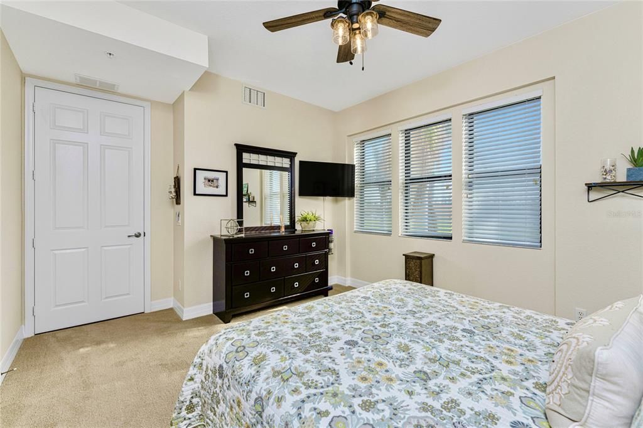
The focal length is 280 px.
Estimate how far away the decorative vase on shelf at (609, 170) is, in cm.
230.7
